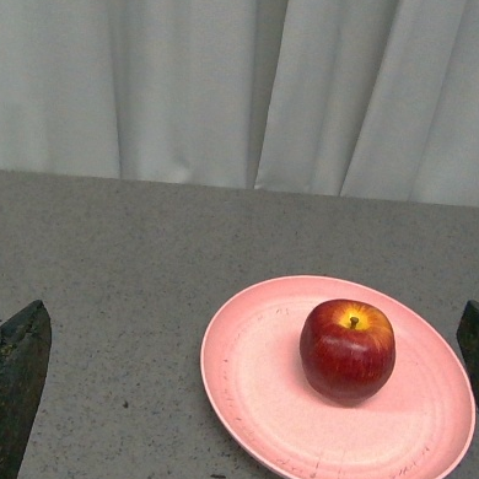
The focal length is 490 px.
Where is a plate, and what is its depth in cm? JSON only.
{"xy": [392, 446], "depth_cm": 38.3}
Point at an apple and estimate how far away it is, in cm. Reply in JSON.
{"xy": [348, 343], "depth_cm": 37.9}
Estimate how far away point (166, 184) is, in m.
0.741
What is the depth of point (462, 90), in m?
0.639
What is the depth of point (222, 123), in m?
0.689
